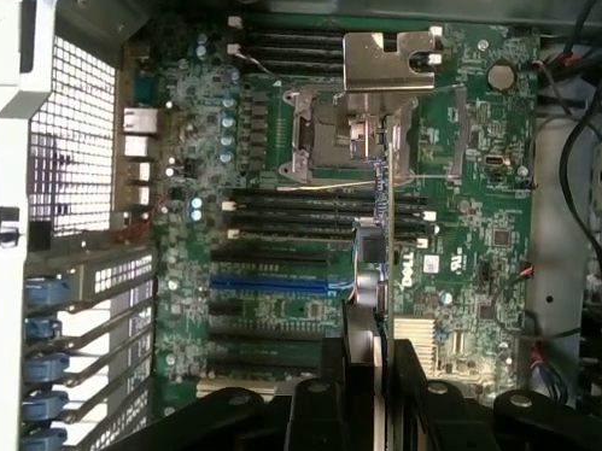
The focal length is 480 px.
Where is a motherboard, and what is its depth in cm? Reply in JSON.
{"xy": [261, 191], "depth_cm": 35.7}
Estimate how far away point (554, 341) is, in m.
0.370
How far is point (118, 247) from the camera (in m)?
0.316
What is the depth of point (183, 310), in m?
0.366
